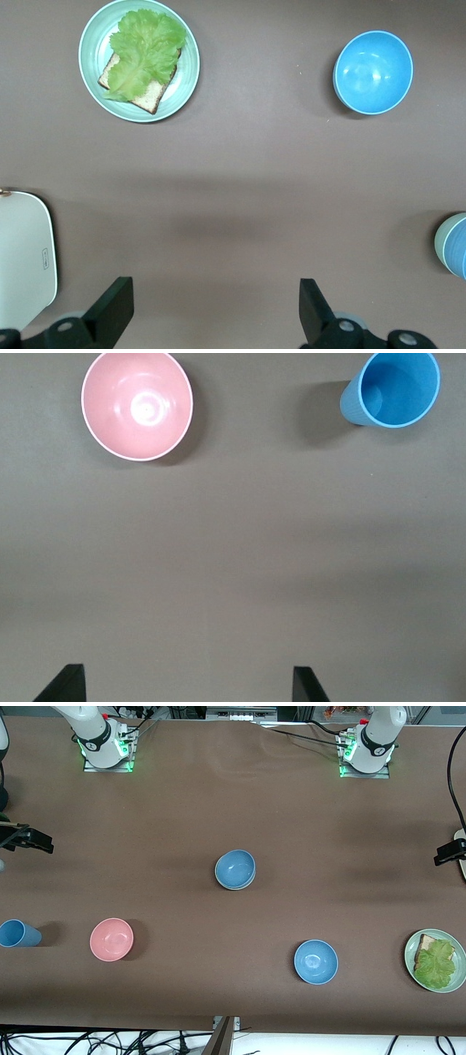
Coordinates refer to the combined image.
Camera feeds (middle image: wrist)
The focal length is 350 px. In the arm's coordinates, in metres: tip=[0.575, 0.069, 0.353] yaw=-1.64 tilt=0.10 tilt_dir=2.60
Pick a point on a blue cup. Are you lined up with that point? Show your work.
Blue cup: pixel (393, 387)
Going straight down, the gripper lands at: (216, 537)
Error right in the image ≈ 0.221 m
Error up in the image ≈ 0.193 m
Image right, in the arm's axes = (cos(yaw), sin(yaw)) = (cos(-1.64), sin(-1.64)) = (-0.069, -0.998)
Image up, in the arm's axes = (-sin(yaw), cos(yaw)) = (0.998, -0.069)
Move = error right × image right + error up × image up = 0.221 × (-0.069, -0.998) + 0.193 × (0.998, -0.069) = (0.177, -0.234) m
Goal = tip + move = (0.575, 0.069) + (0.177, -0.234) = (0.752, -0.165) m
Length of the move = √(0.177² + (-0.234)²) = 0.293 m
Lined up (within 0.02 m)? 0.293 ≥ 0.02, so no
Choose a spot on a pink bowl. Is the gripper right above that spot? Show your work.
Pink bowl: pixel (138, 400)
Going straight down, the gripper lands at: (216, 537)
Error right in the image ≈ -0.100 m
Error up in the image ≈ 0.187 m
Image right, in the arm's axes = (cos(yaw), sin(yaw)) = (cos(-1.64), sin(-1.64)) = (-0.069, -0.998)
Image up, in the arm's axes = (-sin(yaw), cos(yaw)) = (0.998, -0.069)
Move = error right × image right + error up × image up = -0.100 × (-0.069, -0.998) + 0.187 × (0.998, -0.069) = (0.194, 0.087) m
Goal = tip + move = (0.575, 0.069) + (0.194, 0.087) = (0.769, 0.156) m
Length of the move = √(0.194² + 0.087²) = 0.213 m
Lined up (within 0.02 m)? 0.213 ≥ 0.02, so no
